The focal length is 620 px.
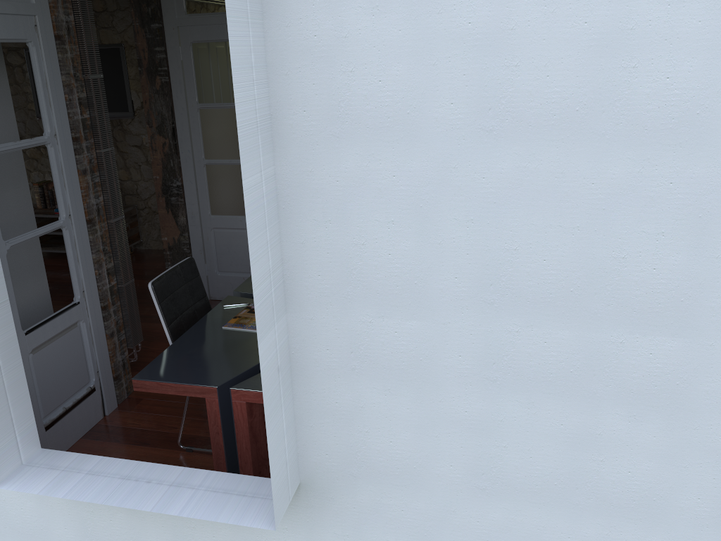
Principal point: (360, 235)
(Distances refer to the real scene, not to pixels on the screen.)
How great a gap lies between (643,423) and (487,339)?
452mm

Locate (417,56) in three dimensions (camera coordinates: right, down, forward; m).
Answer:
(0.13, -0.43, 1.48)

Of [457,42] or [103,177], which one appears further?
[103,177]

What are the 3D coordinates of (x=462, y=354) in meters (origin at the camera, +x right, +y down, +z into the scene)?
(0.28, 0.32, 1.68)

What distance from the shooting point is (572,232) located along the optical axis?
1.52 meters

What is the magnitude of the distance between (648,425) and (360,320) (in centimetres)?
79

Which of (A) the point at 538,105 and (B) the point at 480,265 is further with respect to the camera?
(B) the point at 480,265

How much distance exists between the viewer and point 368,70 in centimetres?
152

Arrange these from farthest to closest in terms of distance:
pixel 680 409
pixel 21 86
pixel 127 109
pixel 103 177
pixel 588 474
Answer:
pixel 21 86 > pixel 127 109 > pixel 103 177 > pixel 588 474 > pixel 680 409

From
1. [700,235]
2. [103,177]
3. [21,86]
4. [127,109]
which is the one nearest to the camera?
[700,235]

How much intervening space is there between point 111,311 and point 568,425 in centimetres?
278

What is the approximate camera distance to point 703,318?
1.50 meters

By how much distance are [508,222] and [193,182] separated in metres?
3.81

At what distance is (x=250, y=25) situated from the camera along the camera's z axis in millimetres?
1475

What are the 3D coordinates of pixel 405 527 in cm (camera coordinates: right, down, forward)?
(14, 89, 189)

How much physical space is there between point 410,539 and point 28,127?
250 inches

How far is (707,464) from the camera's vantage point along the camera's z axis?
160 cm

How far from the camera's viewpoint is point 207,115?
4780mm

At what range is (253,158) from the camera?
1.51 metres

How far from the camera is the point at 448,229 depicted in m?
1.59

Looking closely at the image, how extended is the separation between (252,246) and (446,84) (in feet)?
2.00

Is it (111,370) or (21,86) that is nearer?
(111,370)

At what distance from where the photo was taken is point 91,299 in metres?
3.43
